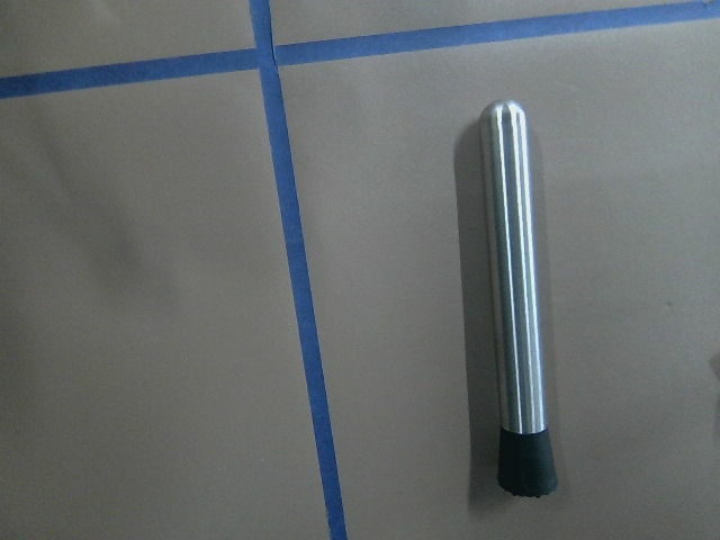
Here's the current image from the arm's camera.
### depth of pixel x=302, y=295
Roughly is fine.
about 28 centimeters

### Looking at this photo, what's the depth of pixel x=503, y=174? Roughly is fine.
about 26 centimeters

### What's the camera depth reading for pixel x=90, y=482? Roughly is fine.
about 29 centimeters

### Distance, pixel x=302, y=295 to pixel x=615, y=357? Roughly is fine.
about 18 centimeters

